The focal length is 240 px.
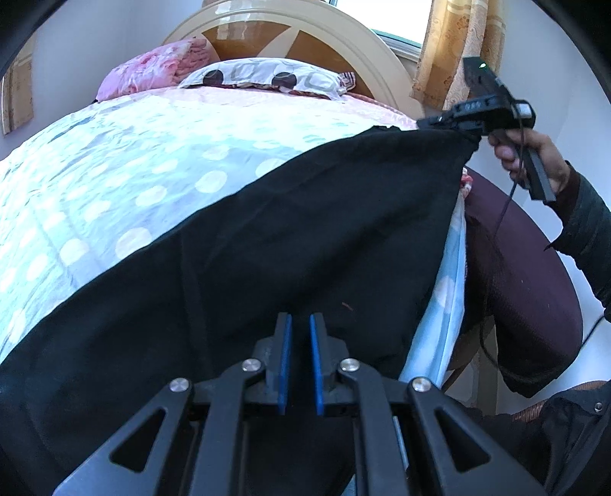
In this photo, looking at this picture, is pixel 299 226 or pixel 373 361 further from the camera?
pixel 299 226

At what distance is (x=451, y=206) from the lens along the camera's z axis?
19.5cm

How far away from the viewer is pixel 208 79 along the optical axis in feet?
1.989

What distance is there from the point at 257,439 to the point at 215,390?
0.056 meters

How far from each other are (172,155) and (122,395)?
26.0cm

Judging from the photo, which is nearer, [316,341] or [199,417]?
[199,417]

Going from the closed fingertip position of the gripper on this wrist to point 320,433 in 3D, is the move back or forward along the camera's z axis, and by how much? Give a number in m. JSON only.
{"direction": "back", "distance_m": 0.033}

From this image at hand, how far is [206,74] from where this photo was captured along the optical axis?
0.597 m

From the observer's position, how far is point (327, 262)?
147 mm

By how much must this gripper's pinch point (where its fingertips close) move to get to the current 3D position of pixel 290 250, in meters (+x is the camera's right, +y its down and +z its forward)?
(-0.005, -0.042, 0.017)

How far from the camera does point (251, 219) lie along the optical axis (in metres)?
0.157

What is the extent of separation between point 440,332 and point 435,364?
0.079ft

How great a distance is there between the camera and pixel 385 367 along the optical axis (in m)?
0.119

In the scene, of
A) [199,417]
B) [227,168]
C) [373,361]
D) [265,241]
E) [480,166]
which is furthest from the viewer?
[480,166]

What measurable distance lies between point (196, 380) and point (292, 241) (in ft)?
0.336

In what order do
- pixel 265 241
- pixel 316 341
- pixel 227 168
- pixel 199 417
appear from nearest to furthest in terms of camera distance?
pixel 199 417 < pixel 316 341 < pixel 265 241 < pixel 227 168

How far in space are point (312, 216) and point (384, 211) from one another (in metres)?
0.060

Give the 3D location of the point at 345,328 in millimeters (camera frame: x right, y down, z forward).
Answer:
(27, 39, 129)

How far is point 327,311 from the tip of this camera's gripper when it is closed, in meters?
0.018

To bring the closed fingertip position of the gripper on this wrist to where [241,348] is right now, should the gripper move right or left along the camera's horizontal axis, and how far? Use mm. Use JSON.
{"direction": "left", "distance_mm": 30}

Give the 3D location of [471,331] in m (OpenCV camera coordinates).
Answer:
(0.369, 0.152, 0.381)

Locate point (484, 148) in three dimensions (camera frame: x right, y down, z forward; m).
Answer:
(0.755, -0.454, 0.639)

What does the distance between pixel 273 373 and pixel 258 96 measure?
2.306 ft

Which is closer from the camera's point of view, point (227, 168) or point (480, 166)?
point (227, 168)

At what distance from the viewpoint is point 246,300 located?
12.7cm

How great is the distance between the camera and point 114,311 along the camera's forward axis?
102 millimetres

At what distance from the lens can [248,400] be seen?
0.065 m
